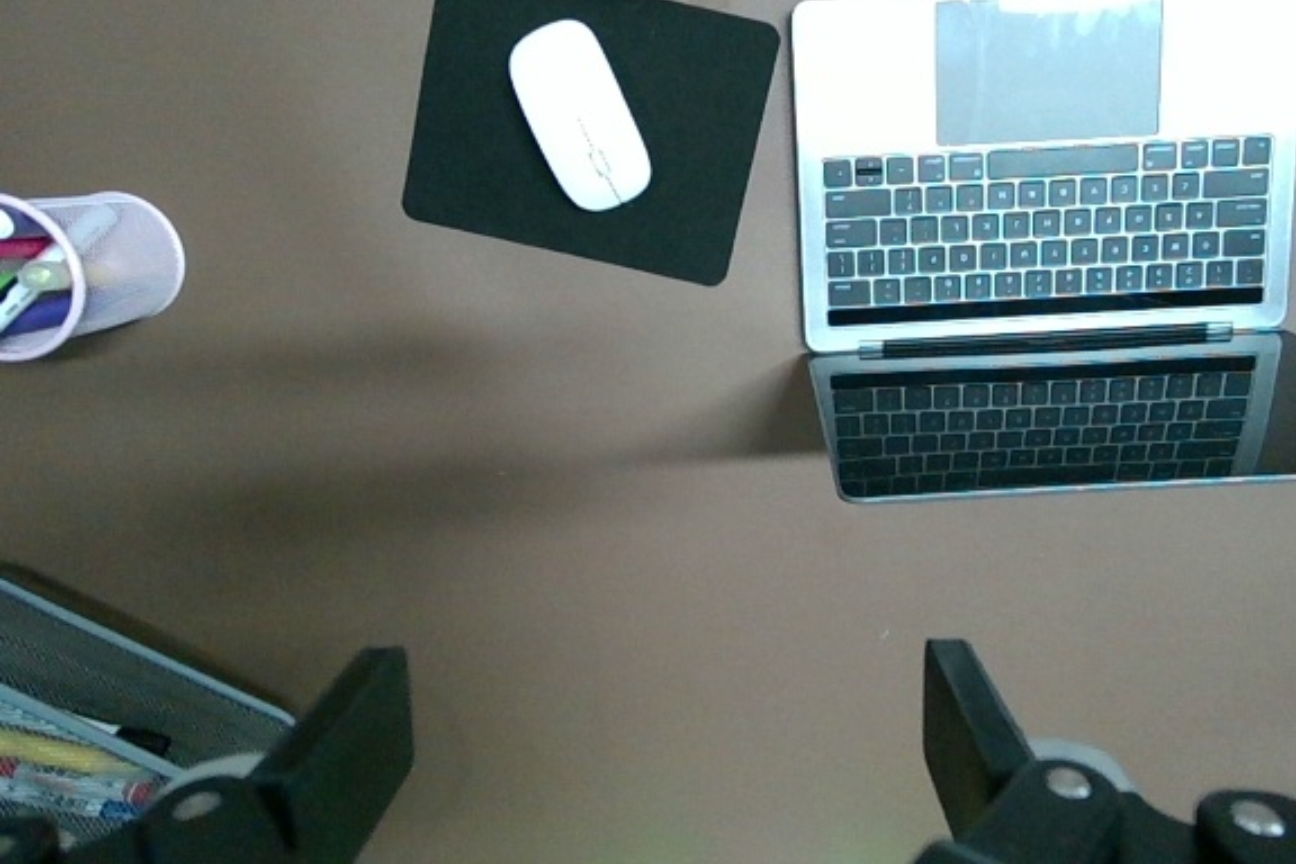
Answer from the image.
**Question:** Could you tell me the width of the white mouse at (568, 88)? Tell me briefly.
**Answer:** Somewhere near 5.6 cm.

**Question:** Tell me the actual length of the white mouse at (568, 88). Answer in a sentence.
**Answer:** It's about 11.1 cm long.

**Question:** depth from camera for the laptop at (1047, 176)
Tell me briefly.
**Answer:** Around 52.5 cm.

